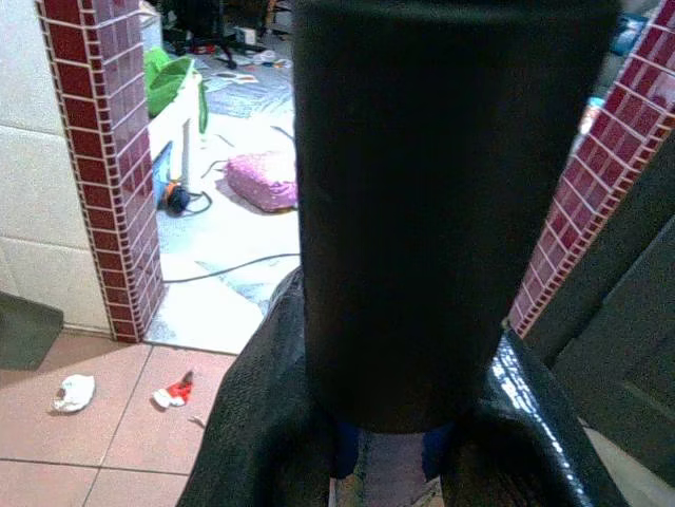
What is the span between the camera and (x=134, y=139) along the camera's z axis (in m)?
0.777

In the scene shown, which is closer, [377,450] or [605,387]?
[377,450]

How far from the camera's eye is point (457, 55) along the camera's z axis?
4.3 cm

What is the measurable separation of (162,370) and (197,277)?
0.294m

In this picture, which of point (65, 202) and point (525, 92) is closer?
point (525, 92)

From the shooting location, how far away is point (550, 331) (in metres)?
0.966

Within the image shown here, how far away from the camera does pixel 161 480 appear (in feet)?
2.591

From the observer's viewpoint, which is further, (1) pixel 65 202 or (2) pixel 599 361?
(2) pixel 599 361

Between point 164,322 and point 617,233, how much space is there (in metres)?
0.991

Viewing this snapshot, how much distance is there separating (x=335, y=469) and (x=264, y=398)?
0.063ft

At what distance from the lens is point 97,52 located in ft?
1.969

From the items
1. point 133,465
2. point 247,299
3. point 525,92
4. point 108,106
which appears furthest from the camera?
point 247,299

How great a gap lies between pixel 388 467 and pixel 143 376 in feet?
3.241

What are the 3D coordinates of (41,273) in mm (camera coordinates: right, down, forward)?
(-598, 51, 869)

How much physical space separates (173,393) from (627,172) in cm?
96.2

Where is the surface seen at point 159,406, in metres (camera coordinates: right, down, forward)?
(-0.365, 0.325, 0.882)

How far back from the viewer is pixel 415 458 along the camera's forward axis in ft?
0.213

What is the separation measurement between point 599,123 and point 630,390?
1.856ft

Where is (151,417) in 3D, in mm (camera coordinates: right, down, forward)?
(-374, 342, 864)

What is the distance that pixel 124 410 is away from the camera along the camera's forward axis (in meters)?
0.865

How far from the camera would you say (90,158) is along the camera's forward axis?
0.699 m

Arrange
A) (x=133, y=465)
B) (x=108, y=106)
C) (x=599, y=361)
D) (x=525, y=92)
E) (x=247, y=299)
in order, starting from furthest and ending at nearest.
(x=247, y=299), (x=599, y=361), (x=133, y=465), (x=108, y=106), (x=525, y=92)

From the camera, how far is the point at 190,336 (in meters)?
1.022
